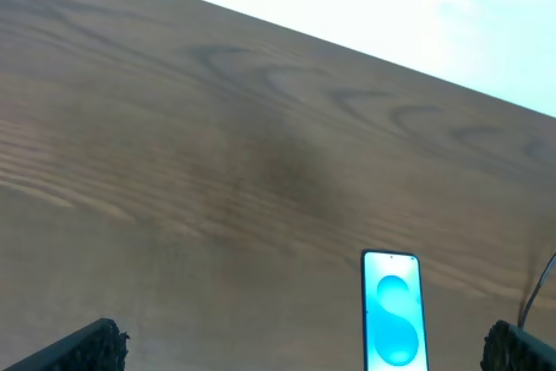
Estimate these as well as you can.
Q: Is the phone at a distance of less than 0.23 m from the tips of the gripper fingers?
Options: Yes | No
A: No
